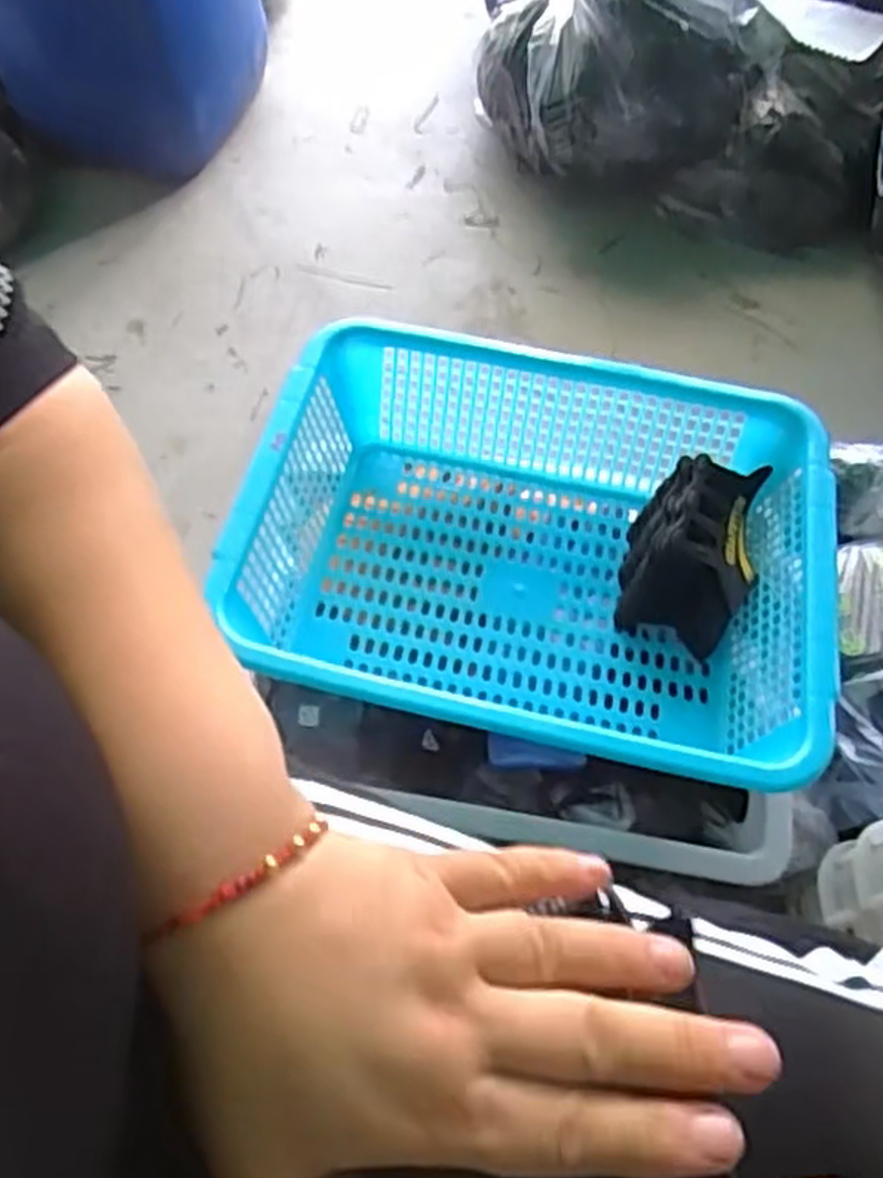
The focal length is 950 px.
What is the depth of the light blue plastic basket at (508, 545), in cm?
67.9
